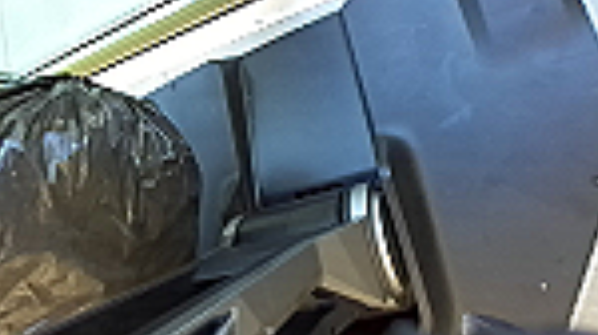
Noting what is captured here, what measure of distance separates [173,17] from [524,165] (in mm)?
836

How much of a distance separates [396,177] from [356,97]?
12.6 cm

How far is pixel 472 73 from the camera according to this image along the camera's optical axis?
15.35 inches

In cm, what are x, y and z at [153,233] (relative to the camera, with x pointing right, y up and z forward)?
(-11.8, -5.3, 29.4)

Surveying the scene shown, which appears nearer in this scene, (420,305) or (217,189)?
(420,305)

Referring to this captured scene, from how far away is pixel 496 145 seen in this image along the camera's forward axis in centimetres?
37.2

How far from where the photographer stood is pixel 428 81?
40.9 centimetres

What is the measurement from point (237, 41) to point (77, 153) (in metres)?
0.647

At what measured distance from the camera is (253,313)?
0.186m

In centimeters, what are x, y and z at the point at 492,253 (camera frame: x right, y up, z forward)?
(19.4, -8.6, 36.1)

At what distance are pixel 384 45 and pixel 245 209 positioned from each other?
28.8cm

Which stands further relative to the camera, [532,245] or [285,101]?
[285,101]

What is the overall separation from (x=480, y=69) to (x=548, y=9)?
3.26 inches

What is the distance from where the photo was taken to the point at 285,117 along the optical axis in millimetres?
541

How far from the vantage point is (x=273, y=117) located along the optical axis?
1.806ft

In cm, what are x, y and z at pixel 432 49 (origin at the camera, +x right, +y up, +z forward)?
(15.4, 13.6, 41.0)

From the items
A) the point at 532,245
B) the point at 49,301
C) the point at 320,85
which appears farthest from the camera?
the point at 320,85

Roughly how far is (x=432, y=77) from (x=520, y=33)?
0.095 m

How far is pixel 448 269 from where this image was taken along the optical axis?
0.372 m

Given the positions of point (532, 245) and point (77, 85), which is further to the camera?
point (532, 245)

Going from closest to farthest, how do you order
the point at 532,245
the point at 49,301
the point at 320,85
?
the point at 49,301, the point at 532,245, the point at 320,85

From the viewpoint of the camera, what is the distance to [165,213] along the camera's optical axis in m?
0.304

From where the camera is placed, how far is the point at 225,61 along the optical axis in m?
0.592
